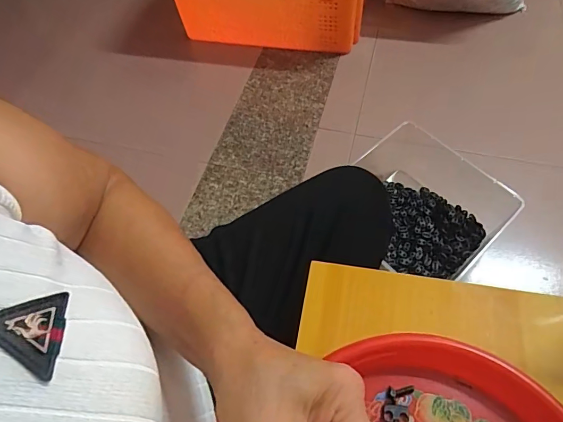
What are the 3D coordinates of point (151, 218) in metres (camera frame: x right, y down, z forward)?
(-0.098, 0.003, 0.332)

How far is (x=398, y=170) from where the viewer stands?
1016 millimetres

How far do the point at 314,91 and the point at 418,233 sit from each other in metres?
0.54

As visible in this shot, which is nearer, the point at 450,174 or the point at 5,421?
the point at 5,421

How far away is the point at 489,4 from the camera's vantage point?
1327 millimetres

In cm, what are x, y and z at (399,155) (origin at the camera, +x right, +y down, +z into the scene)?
(29.8, -14.3, 99.3)

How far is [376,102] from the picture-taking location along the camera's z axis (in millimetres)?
1463

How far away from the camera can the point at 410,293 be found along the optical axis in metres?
0.35

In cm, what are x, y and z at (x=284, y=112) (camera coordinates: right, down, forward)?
(1.1, -28.6, 115.1)

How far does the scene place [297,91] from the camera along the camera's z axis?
1191 millimetres

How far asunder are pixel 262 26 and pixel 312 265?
3.534ft

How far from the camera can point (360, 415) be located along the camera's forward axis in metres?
0.22

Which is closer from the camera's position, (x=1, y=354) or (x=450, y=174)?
(x=1, y=354)

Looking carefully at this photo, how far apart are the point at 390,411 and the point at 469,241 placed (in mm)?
682

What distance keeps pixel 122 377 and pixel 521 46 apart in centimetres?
158.3

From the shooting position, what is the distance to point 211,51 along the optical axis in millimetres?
1487

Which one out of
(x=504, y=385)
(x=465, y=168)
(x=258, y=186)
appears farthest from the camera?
(x=258, y=186)

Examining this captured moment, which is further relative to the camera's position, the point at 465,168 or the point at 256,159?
the point at 256,159

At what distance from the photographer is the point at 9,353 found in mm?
182

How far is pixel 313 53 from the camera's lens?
1286mm

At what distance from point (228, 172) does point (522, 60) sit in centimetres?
112.2

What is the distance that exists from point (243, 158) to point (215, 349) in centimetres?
86.7

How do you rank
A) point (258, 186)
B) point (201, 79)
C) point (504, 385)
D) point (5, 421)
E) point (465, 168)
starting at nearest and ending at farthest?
point (5, 421), point (504, 385), point (465, 168), point (258, 186), point (201, 79)
